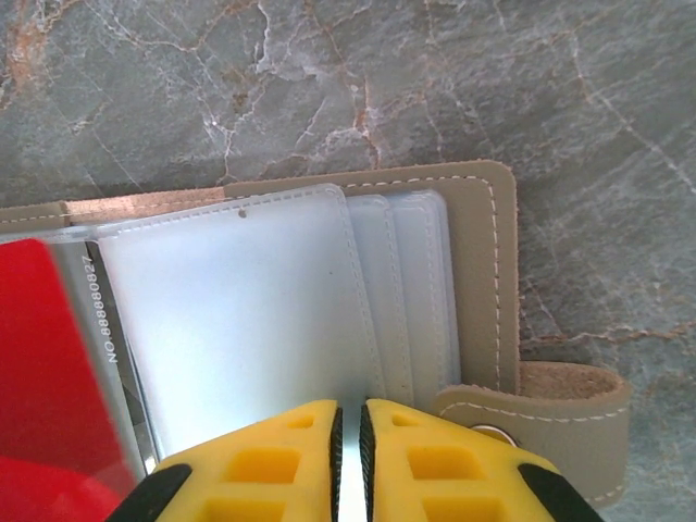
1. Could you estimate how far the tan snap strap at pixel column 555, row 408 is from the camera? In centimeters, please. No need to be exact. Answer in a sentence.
Looking through the camera, the tan snap strap at pixel column 555, row 408 is about 7 centimeters away.
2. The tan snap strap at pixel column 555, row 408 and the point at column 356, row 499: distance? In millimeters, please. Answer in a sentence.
The tan snap strap at pixel column 555, row 408 and the point at column 356, row 499 are 55 millimeters apart.
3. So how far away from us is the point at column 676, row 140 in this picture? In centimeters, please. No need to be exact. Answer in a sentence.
From the lens, the point at column 676, row 140 is about 7 centimeters away.
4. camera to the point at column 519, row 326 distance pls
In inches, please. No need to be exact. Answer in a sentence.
The range from the camera to the point at column 519, row 326 is 3 inches.
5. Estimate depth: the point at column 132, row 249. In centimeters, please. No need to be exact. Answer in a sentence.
The z-distance from the camera to the point at column 132, row 249 is 9 centimeters.
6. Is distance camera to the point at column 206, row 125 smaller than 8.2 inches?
Yes.
